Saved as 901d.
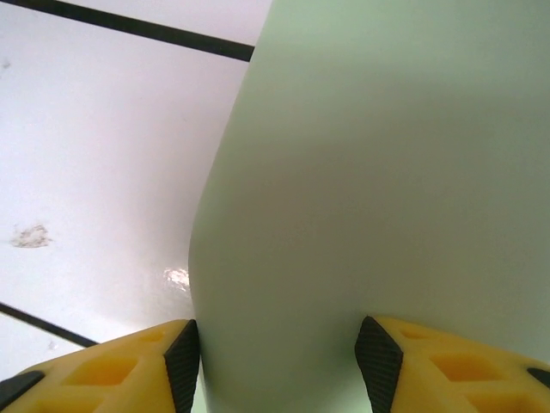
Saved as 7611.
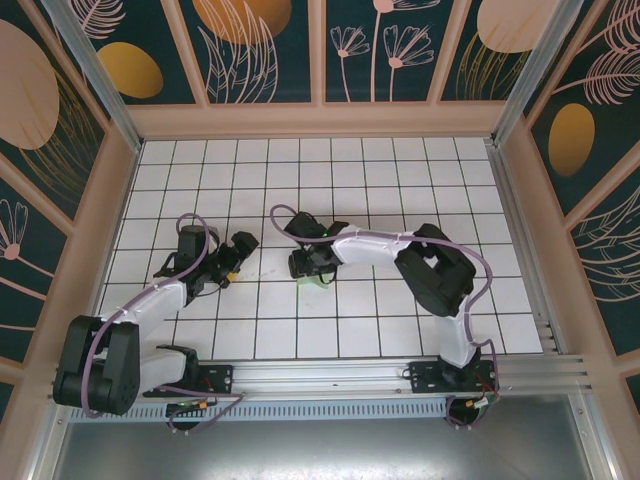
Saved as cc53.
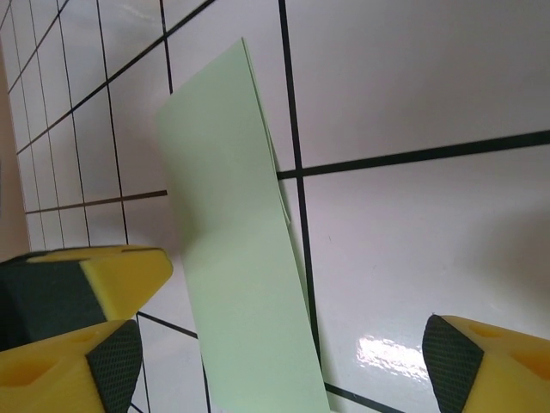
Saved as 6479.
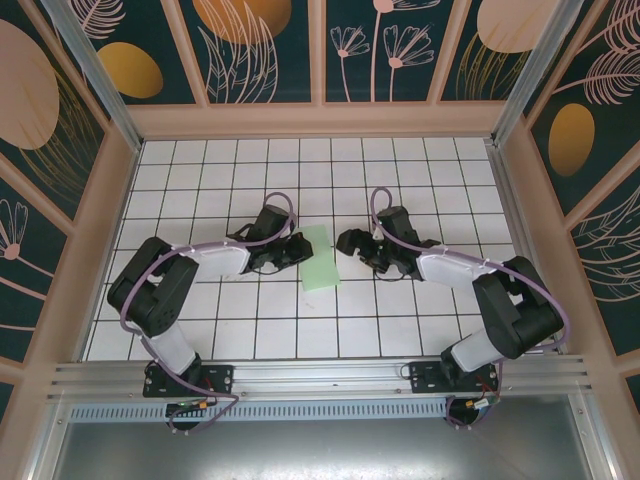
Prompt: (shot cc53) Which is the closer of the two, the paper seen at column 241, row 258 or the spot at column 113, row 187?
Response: the paper seen at column 241, row 258

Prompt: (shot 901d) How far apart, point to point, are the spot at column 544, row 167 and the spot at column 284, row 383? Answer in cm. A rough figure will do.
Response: 8 cm

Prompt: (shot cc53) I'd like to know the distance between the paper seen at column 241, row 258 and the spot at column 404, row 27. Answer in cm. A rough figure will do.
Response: 13 cm

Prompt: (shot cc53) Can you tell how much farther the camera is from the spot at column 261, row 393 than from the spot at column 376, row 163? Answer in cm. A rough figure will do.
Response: 6 cm

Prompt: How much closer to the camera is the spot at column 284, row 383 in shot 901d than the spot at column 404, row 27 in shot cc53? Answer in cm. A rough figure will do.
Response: 2 cm

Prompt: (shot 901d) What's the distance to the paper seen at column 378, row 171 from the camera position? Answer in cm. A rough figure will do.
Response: 8 cm

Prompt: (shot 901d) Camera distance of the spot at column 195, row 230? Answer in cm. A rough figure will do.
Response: 10 cm

